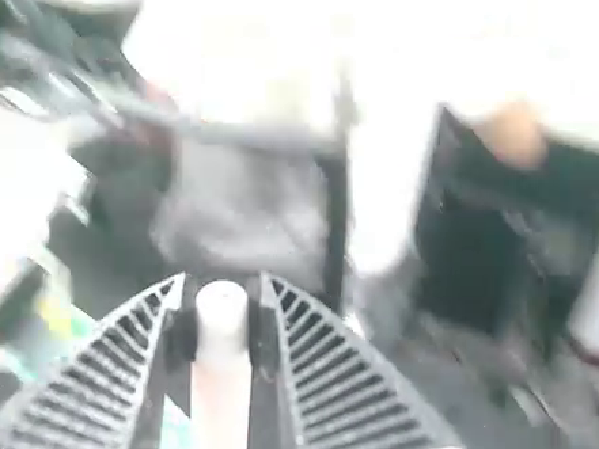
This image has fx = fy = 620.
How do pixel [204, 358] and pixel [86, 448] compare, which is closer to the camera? Pixel [86, 448]
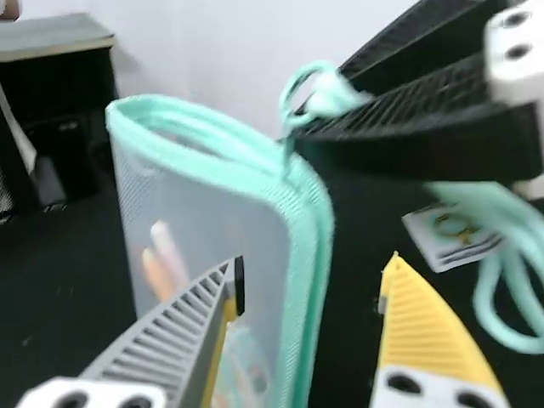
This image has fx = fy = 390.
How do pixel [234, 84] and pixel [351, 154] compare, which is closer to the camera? Pixel [351, 154]
